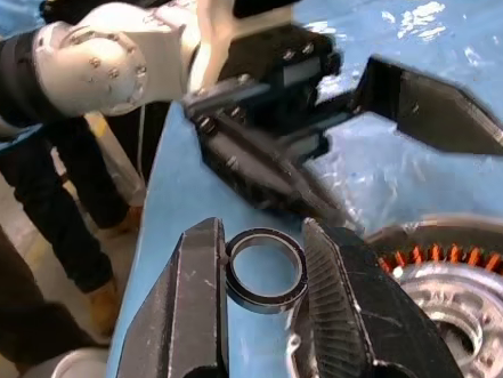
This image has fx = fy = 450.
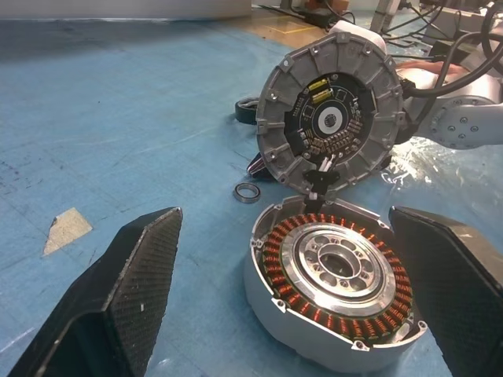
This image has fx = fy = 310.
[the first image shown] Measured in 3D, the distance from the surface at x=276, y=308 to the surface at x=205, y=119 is 4 in.
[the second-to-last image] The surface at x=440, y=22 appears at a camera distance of 15 in.
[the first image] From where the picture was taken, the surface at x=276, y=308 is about 4 in away.
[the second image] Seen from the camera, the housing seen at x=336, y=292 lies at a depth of 6 in.
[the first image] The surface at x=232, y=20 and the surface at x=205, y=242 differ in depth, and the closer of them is the surface at x=205, y=242.
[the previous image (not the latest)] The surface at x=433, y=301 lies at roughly 6 in from the camera.
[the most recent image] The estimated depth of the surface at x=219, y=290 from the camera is 7 in.
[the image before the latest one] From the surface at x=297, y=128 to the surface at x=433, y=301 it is 4 in.
